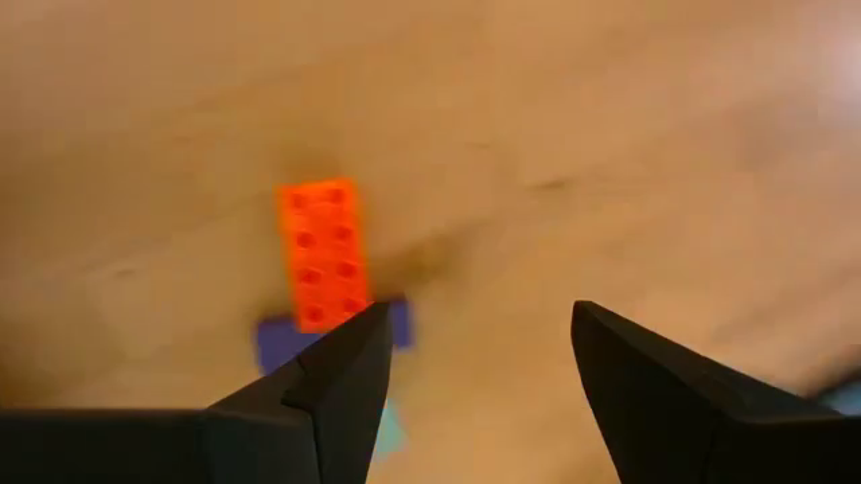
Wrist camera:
Q1. If the hand keeps moving straight where it points, how far until the fingertips are level with the orange-red brick at (320, 254)? Roughly is fine. Don't use digits.
A1. eight centimetres

Q2. Along the gripper's forward direction, how far do the fingertips have left to the purple brick at (285, 344)? Roughly is fine. Don't use digits.
A2. nine centimetres

Q3. Quick one: lateral offset from the jaws to the purple brick at (285, 344)? Roughly is fine. Don't use digits.
A3. eight centimetres to the left

Q4. left or right to line up w/ the orange-red brick at (320, 254)?
A4. left

